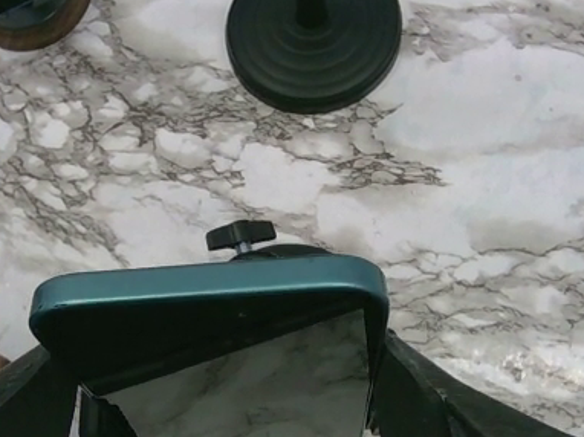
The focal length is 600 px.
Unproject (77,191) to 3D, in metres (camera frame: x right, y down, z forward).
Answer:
(-0.141, -0.018, 0.390)

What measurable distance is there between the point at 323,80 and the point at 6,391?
311mm

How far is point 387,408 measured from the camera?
0.13 metres

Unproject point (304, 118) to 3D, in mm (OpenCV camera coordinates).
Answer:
(8, -63, 391)

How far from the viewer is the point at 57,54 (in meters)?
0.42

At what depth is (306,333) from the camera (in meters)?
0.12

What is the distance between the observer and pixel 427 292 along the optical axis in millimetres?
356

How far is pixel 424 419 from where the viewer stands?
0.10 meters

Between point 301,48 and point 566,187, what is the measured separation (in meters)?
0.18

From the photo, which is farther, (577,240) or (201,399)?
(577,240)

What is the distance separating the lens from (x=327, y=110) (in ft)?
1.28

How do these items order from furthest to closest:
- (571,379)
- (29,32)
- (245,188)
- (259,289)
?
(29,32), (245,188), (571,379), (259,289)

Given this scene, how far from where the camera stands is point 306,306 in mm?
115

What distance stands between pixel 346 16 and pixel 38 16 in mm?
210

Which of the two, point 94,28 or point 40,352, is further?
point 94,28

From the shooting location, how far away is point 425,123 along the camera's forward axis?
1.260ft

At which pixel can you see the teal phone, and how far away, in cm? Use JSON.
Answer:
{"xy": [208, 303], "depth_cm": 11.1}

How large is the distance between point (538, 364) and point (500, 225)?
83mm
